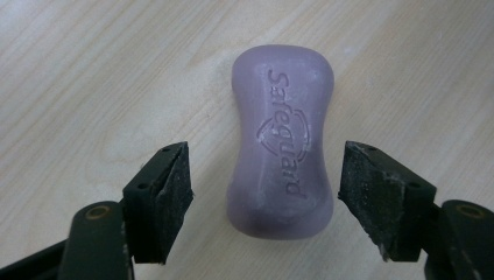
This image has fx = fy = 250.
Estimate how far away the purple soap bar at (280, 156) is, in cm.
11.3
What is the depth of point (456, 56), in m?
0.16
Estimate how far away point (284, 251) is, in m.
0.14
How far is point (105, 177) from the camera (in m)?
0.14
